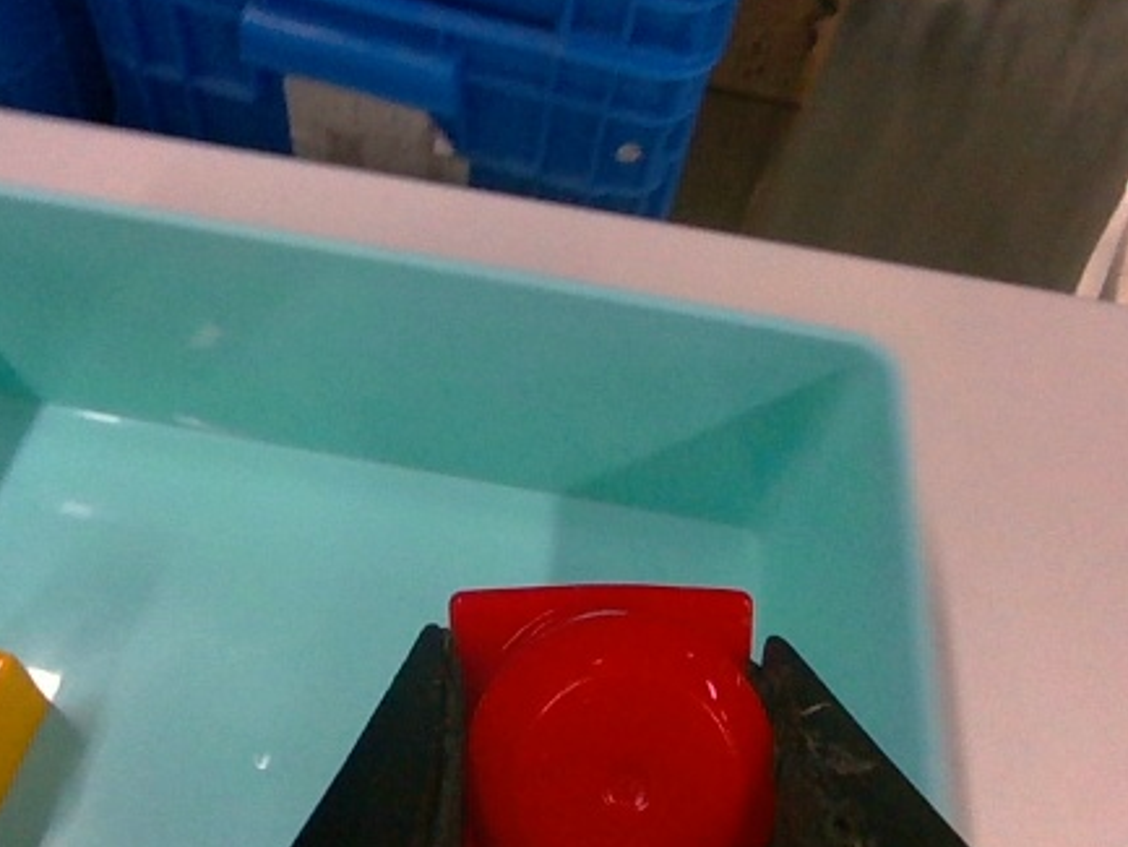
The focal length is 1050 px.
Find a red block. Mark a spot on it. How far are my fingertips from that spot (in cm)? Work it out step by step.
Where the fingertips would meet: at (589, 683), depth: about 10.1 cm
Red block: at (613, 772), depth: about 8.3 cm
Ahead = object depth - fingertip depth = 8.3 - 10.1 = -1.8 cm
Right of the fingertips: about 0.0 cm
Down from the fingertips: about 0.3 cm
Straight-line distance = sqrt(ahead^2 + right^2 + down^2) = sqrt((-1.8)^2 + 0.0^2 + 0.3^2) = 1.8 cm
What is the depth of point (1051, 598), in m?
0.37
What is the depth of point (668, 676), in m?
0.09
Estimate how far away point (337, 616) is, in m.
0.34
